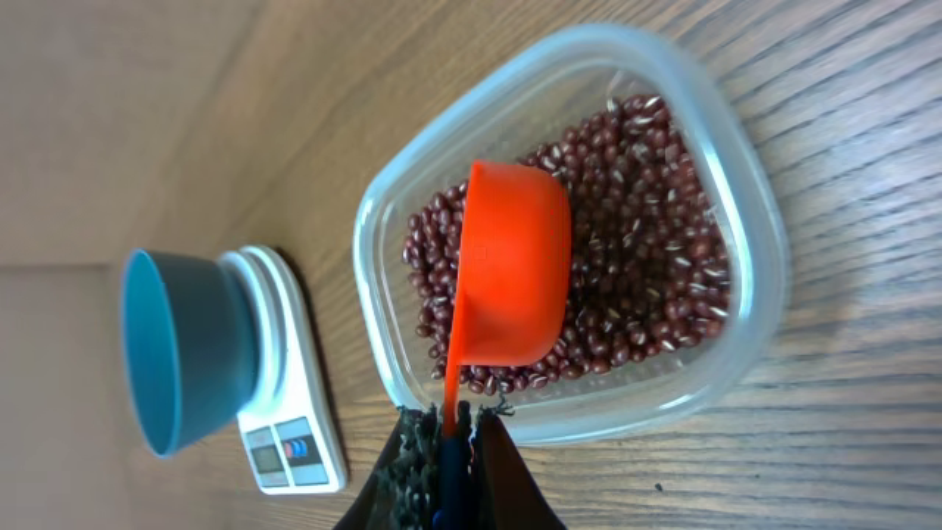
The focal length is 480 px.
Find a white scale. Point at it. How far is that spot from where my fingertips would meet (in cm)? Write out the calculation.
Where the fingertips would meet: pixel (466, 438), depth ≈ 9.5 cm
White scale: pixel (286, 426), depth ≈ 39.8 cm
Ahead = object depth − fingertip depth = 39.8 − 9.5 = 30.3 cm
Right of the fingertips ≈ -15.1 cm
Down from the fingertips ≈ 10.2 cm
Total distance = √(ahead² + right² + down²) = √(30.3² + (-15.1)² + 10.2²) = 35.4 cm
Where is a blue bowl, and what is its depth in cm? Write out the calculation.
Position in the image: (192, 346)
Opposite edges: (180, 256), (201, 437)
Size in the image = √((201 − 180)² + (437 − 256)²) = 182 px
Actual size ≈ 13.8 cm
Depth = focal length × actual size ÷ size in the image = 480 × 13.8 ÷ 182 = 36.4 cm
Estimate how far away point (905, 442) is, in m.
0.145
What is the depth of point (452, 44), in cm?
27.0
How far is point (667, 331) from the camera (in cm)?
16.2
